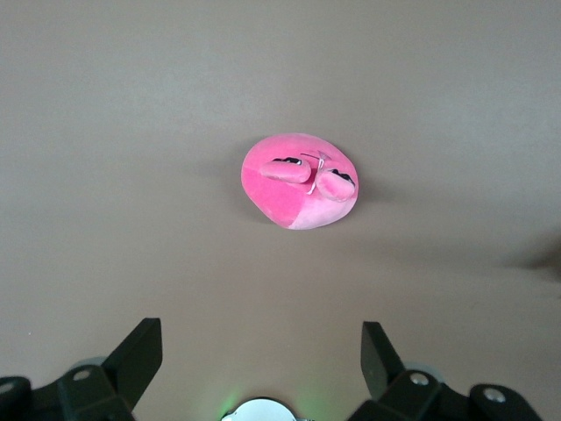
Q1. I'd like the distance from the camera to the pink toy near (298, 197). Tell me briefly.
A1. 47.5 centimetres.

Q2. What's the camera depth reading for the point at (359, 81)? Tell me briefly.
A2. Its depth is about 56.3 centimetres.

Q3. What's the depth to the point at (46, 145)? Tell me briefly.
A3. Depth: 63.1 centimetres.

